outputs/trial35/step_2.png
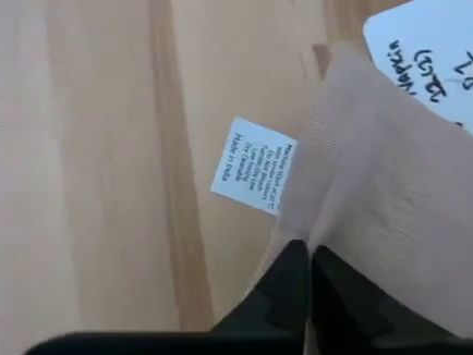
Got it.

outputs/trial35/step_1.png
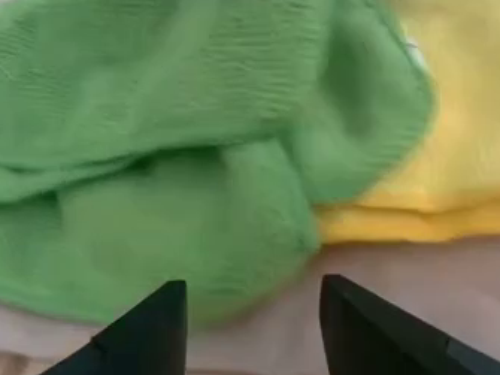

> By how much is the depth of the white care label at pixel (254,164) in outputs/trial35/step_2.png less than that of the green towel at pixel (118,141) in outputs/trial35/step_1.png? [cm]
4
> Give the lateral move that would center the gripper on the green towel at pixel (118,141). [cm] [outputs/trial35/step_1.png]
4 left
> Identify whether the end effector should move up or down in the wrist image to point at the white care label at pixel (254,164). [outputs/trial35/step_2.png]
up
